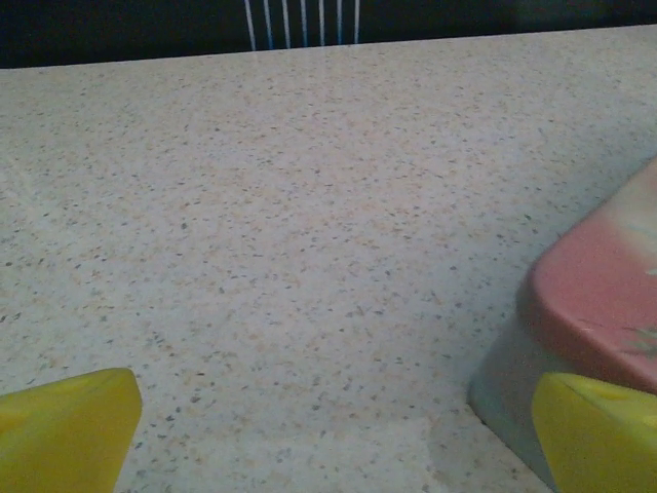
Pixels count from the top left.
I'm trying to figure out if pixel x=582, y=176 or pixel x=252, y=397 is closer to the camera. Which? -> Pixel x=252, y=397
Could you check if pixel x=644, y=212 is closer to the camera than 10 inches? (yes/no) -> Yes
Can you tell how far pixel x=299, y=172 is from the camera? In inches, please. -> ~10.9 inches
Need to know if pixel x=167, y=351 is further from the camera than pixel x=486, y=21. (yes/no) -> No
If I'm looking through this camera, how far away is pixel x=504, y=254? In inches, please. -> ~8.9 inches
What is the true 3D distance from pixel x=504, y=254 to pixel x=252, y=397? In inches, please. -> ~6.1 inches
